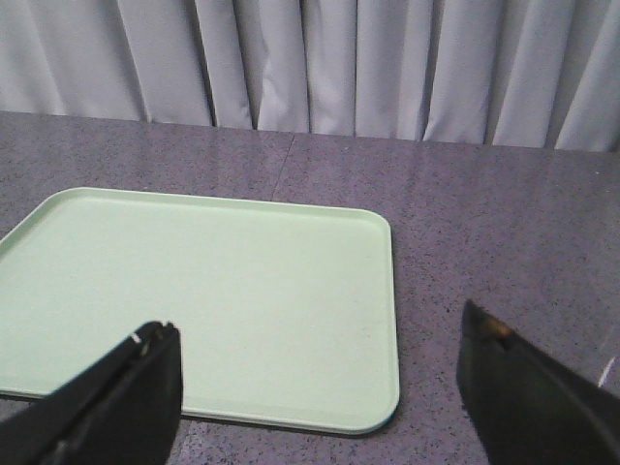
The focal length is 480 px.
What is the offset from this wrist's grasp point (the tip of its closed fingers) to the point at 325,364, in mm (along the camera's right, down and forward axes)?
(11, 76, 245)

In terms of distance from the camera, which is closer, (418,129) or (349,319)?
(349,319)

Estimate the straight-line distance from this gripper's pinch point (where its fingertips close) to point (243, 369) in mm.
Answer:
257

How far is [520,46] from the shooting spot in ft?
2.044

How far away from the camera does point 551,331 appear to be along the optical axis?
1.310 ft

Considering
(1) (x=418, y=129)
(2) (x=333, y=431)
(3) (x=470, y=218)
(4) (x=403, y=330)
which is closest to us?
(2) (x=333, y=431)

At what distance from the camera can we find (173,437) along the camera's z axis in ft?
0.366

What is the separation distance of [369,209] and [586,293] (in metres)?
0.229

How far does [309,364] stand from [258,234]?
17.2cm

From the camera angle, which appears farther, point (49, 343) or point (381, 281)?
point (381, 281)

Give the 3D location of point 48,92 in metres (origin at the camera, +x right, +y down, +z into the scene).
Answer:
(-0.407, -0.203, 0.760)

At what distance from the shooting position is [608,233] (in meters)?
0.521

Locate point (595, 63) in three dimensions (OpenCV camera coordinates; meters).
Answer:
(0.373, -0.204, 0.623)

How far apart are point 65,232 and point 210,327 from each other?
0.700 ft

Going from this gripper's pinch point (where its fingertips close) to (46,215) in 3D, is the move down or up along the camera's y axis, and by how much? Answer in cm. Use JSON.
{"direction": "up", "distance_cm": 3.8}

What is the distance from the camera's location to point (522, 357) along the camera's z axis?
8.8 centimetres

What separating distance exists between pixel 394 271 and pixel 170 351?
0.371 metres

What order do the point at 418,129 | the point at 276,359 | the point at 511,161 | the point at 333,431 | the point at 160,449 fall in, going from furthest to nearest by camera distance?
the point at 418,129 > the point at 511,161 > the point at 276,359 > the point at 333,431 > the point at 160,449

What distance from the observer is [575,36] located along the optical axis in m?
0.620

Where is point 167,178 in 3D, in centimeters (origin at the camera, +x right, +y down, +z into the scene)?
(-17.6, -5.4, 60.3)

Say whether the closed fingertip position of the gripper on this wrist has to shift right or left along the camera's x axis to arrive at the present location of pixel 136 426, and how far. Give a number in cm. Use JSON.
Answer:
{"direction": "left", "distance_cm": 3.6}

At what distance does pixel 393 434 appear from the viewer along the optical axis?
1.044ft

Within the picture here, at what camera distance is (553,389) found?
7.8cm

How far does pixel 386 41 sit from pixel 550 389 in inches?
25.09

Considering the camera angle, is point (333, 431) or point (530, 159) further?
point (530, 159)

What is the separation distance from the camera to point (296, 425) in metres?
0.315

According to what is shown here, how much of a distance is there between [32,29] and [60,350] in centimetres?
54.9
